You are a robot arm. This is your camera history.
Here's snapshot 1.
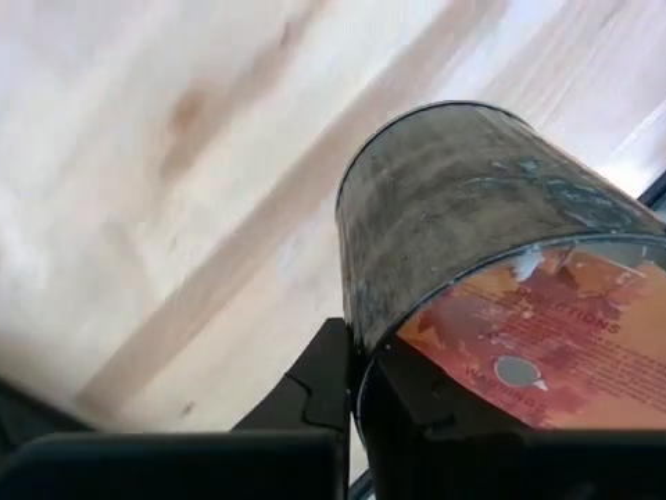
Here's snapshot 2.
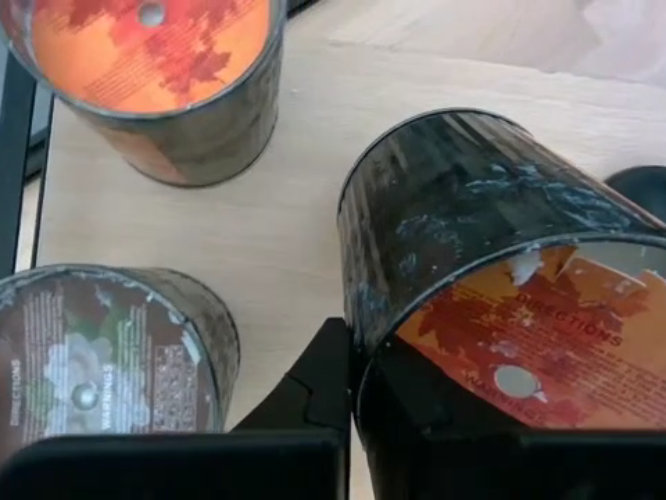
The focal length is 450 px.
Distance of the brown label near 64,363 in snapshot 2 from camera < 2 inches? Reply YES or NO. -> NO
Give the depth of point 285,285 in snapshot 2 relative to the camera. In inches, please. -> 7.9 inches
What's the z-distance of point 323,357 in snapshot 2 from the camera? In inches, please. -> 3.2 inches
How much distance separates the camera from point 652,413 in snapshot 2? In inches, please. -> 3.9 inches
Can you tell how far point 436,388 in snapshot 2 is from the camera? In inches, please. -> 2.8 inches
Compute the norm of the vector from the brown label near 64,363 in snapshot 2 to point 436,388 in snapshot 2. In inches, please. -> 4.1 inches
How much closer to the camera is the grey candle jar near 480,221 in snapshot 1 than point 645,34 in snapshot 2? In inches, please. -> 12.6 inches
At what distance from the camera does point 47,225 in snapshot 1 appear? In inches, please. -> 7.8 inches
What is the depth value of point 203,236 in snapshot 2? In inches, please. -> 7.7 inches
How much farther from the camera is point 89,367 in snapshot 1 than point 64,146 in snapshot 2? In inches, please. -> 1.5 inches
